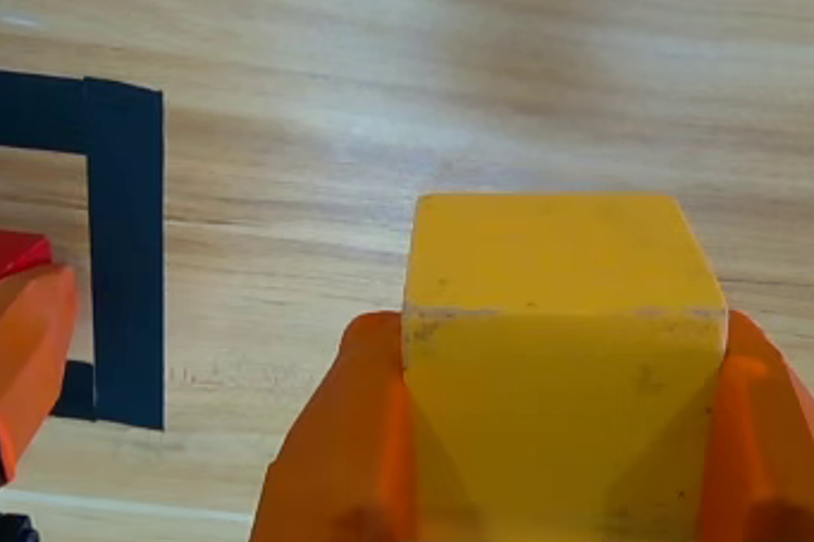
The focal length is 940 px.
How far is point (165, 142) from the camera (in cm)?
24.4
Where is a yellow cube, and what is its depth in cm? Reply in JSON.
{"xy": [564, 318], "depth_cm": 12.1}
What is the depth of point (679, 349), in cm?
12.3
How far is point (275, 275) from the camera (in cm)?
26.0
